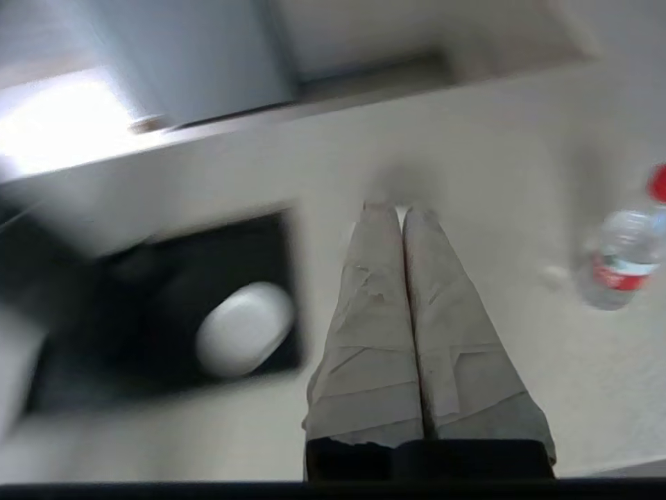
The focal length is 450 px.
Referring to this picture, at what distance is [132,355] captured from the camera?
57.7 centimetres

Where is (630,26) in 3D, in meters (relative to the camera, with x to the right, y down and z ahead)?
(0.505, -0.378, 0.727)

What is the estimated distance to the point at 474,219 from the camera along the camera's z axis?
0.589m

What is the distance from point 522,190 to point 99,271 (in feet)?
1.777

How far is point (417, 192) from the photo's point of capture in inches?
24.92

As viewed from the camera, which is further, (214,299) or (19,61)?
(19,61)

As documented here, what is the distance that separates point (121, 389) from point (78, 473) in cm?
9.4

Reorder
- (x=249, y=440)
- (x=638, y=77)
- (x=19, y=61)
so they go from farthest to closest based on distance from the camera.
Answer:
1. (x=19, y=61)
2. (x=638, y=77)
3. (x=249, y=440)

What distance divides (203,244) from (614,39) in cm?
74.1

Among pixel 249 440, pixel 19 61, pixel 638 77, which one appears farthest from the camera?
pixel 19 61

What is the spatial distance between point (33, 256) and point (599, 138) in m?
0.711

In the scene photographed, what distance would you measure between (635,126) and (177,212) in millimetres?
686

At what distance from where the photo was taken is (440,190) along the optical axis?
62.6cm

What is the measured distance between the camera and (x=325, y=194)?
2.177ft

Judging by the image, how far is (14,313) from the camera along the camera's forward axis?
0.471 metres

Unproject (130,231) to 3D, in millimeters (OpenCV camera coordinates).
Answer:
(-305, -27, 699)

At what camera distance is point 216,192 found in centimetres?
71.2

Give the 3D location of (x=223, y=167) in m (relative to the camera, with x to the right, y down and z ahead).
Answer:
(-0.177, -0.133, 0.740)

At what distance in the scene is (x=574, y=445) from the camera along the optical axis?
1.422 ft

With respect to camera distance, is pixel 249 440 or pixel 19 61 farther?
pixel 19 61

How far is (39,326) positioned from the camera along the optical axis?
49.8cm

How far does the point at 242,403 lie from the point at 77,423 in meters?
0.198
